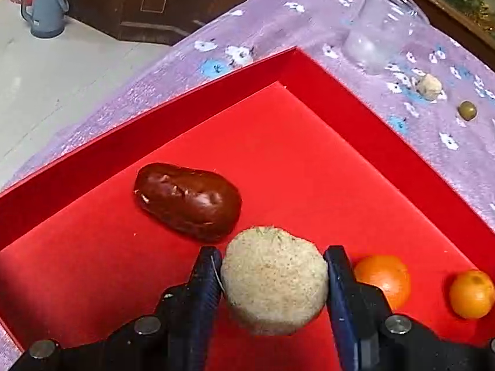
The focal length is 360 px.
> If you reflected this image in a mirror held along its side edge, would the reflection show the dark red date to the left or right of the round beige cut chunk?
right
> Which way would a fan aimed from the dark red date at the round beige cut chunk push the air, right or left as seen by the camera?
right
